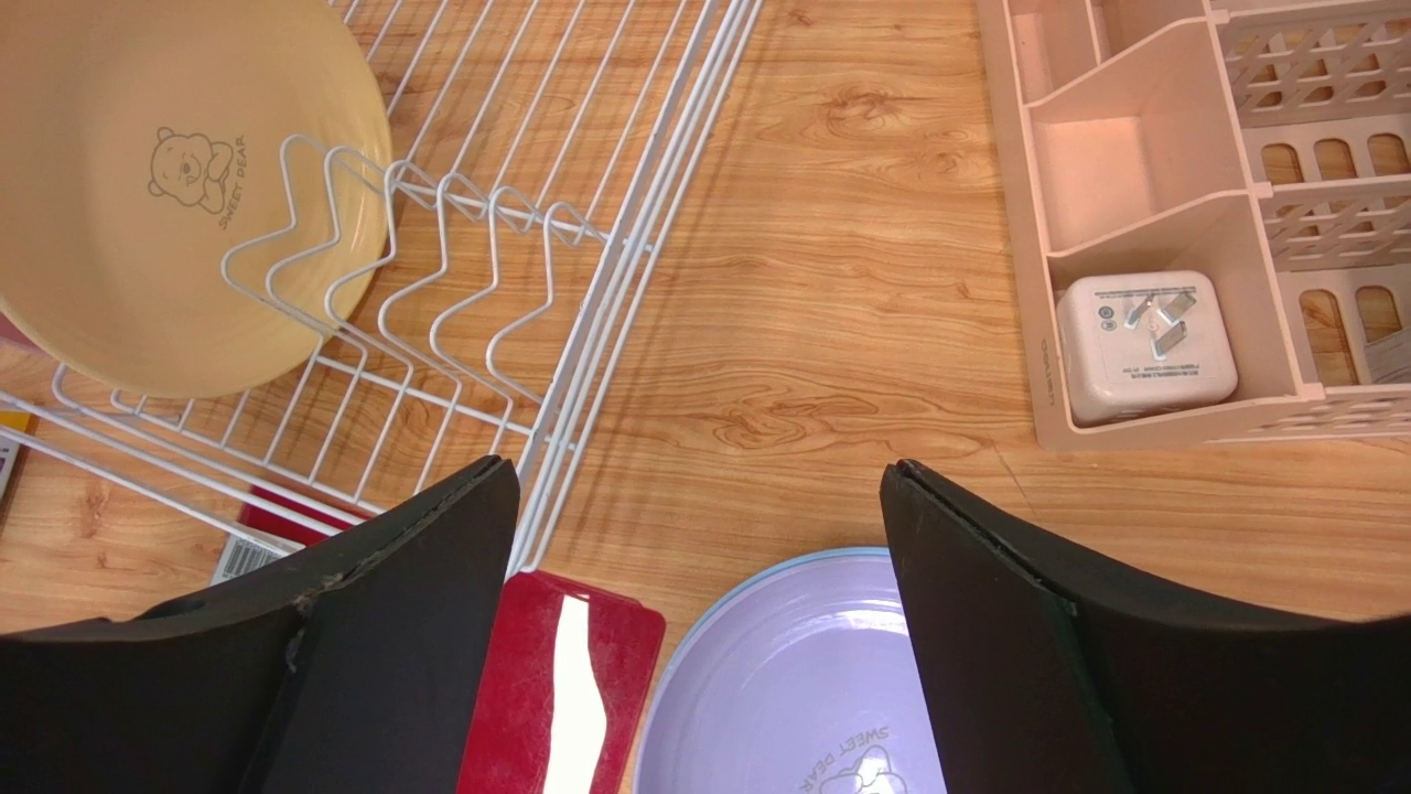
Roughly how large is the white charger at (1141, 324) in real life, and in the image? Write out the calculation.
True span: about 5.8 cm
Endpoints: (1133, 273), (1157, 411)
Span in the image = sqrt((1157 - 1133)^2 + (411 - 273)^2) = 140 px
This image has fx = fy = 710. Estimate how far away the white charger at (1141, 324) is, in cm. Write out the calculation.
Depth = focal length * true span / span in the image = 710 * 5.8 / 140 = 29.4 cm
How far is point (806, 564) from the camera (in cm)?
31.2
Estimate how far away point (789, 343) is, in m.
0.371
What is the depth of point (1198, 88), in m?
0.296
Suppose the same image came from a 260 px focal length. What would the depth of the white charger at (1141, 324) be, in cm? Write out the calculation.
Depth = focal length * true span / span in the image = 260 * 5.8 / 140 = 10.8 cm
